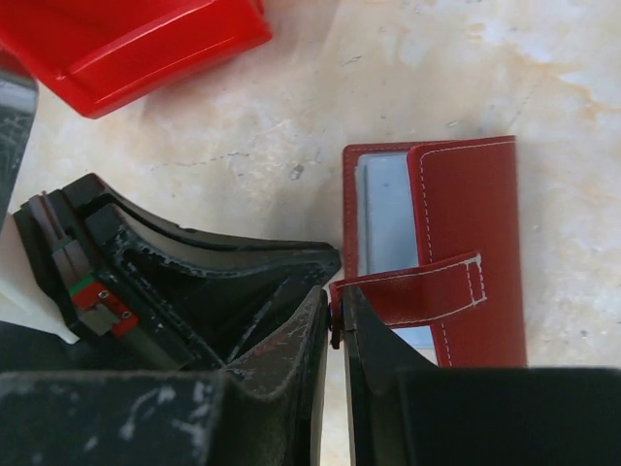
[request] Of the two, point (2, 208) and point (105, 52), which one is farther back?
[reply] Point (105, 52)
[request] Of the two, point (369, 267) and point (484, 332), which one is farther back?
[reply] Point (369, 267)
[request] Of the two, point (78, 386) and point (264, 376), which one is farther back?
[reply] Point (264, 376)
